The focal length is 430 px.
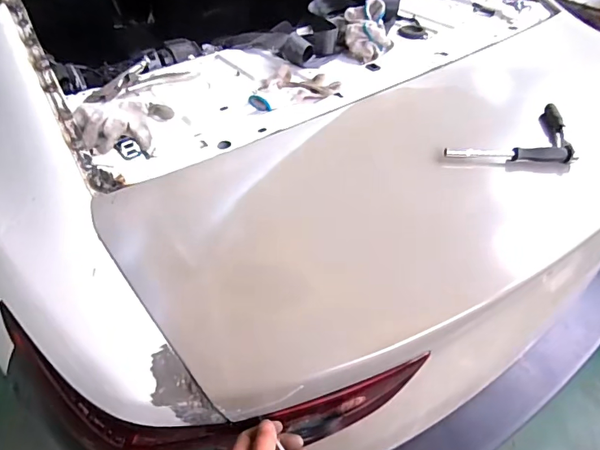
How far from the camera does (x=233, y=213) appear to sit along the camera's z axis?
1.946 feet

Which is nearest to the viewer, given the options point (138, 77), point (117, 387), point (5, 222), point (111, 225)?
point (117, 387)

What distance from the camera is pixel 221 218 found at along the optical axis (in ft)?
1.924

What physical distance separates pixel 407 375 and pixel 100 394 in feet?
1.300

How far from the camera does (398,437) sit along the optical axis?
70.1 centimetres

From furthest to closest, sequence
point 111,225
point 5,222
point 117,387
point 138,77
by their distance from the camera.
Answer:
point 138,77 > point 5,222 > point 111,225 > point 117,387

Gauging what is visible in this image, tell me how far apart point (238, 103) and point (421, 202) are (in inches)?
15.51

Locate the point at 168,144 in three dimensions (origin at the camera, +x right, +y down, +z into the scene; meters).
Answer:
(-0.215, -0.131, 0.713)

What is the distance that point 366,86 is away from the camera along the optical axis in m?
0.863

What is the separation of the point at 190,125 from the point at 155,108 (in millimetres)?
68

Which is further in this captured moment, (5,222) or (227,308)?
(5,222)

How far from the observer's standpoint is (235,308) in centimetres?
52.6

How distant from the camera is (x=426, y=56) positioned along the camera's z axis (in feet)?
3.157

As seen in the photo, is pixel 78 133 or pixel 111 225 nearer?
pixel 111 225

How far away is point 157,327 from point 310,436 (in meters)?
0.247

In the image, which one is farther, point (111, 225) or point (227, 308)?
point (111, 225)

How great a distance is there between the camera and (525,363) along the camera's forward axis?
32.79 inches

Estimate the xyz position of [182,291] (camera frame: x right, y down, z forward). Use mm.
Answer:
(-144, 82, 534)

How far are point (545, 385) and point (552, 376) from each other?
0.093 ft

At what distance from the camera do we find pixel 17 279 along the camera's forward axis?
63.6 centimetres

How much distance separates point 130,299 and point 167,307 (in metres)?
0.055

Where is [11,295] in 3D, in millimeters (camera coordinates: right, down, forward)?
(-433, 106, 653)

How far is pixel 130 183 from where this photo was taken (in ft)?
2.132
